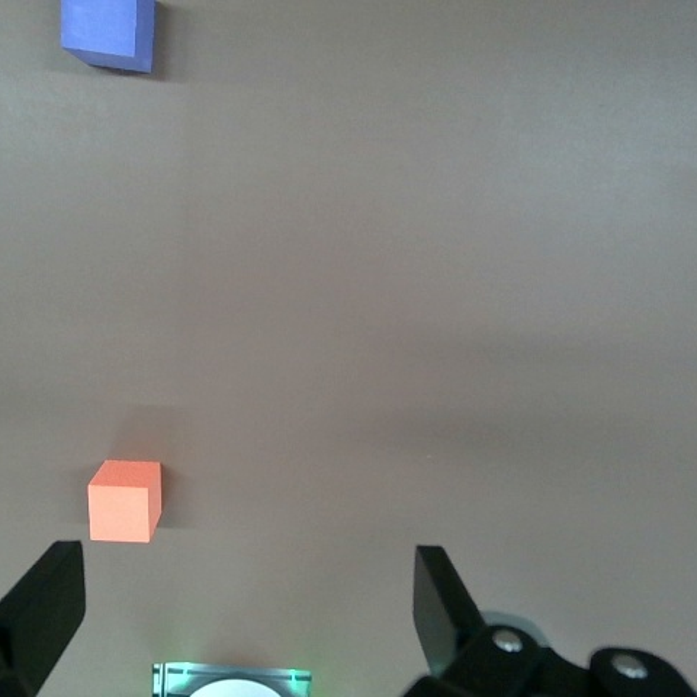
Input: Measuring x from the photo's centre, increasing to the right, is the orange block at <124, 490>'s horizontal error positive or negative?
[A] negative
[B] positive
Output: A
Input: Compared with the orange block at <124, 490>, does the blue block at <108, 32> have more room between it and the photo's top edge?
[A] yes
[B] no
Output: B
Input: To approach the orange block at <124, 490> from its side facing toward the gripper, should you come in from the left or right, in the camera's view?
[A] right
[B] left
Output: A
